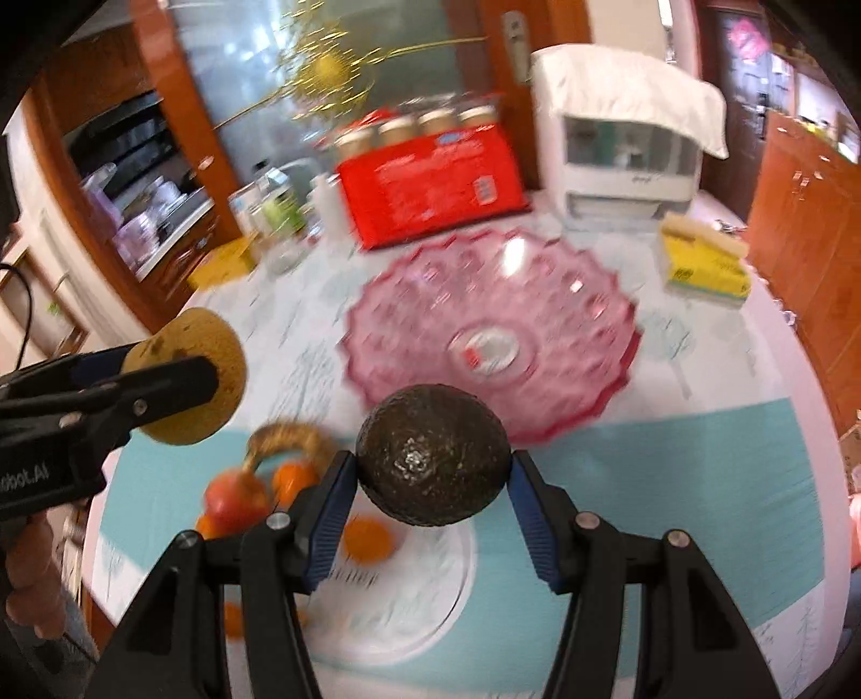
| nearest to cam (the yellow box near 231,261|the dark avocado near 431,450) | the dark avocado |
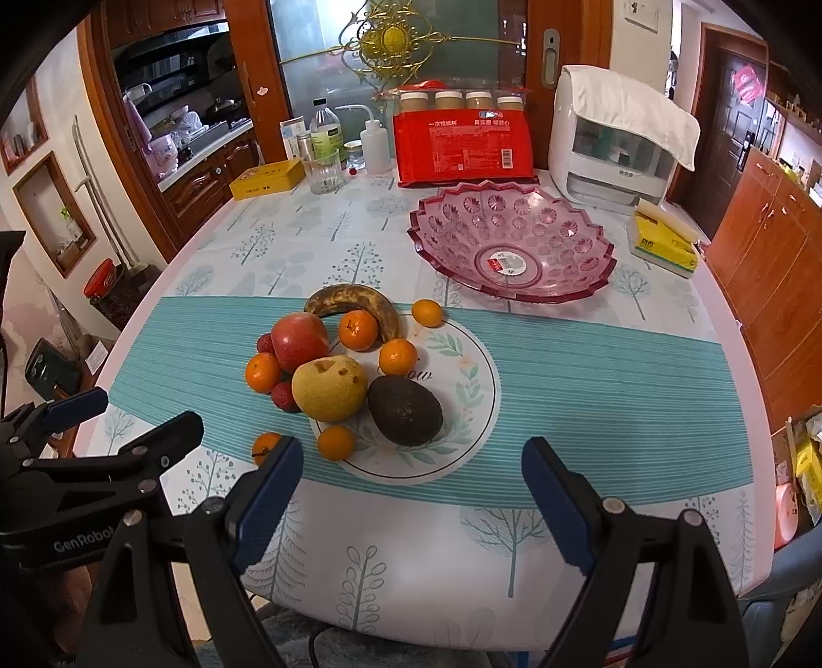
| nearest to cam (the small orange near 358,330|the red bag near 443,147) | the small orange |
